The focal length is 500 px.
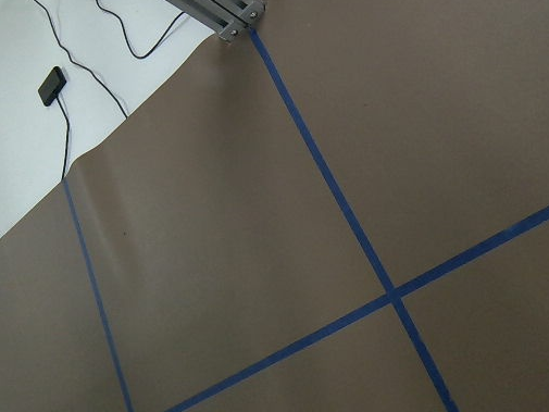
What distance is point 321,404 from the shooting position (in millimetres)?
522

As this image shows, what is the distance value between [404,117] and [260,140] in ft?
0.580

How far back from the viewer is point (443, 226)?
18.58 inches

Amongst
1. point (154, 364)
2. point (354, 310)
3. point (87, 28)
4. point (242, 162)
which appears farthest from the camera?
point (87, 28)

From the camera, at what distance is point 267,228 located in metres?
0.580

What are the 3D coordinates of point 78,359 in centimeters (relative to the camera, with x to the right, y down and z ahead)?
(-28.8, 22.6, 74.2)

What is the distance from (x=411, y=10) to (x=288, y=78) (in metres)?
0.154

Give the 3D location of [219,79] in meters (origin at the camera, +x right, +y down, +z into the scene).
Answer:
(-0.071, -0.162, 0.644)

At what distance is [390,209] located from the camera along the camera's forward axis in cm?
50.2

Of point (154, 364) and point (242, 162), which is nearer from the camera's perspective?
point (242, 162)

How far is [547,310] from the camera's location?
1.371 ft

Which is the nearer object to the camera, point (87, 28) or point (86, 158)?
point (86, 158)

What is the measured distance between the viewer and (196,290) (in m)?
0.631

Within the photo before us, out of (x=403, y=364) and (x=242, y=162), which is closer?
(x=403, y=364)

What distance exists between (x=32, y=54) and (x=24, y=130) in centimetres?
17.1

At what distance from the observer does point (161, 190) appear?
0.683 metres

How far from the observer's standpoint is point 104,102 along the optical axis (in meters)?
0.941

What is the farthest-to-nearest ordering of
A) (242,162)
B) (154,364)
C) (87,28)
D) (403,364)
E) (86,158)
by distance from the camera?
(87,28) > (86,158) > (154,364) > (242,162) > (403,364)

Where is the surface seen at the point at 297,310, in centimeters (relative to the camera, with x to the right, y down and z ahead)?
(2.5, 11.4, 54.9)

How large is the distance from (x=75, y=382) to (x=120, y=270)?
18.6 centimetres

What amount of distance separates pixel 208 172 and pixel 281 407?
292 millimetres

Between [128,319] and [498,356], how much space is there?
47.2 cm

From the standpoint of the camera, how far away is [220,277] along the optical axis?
0.612 metres
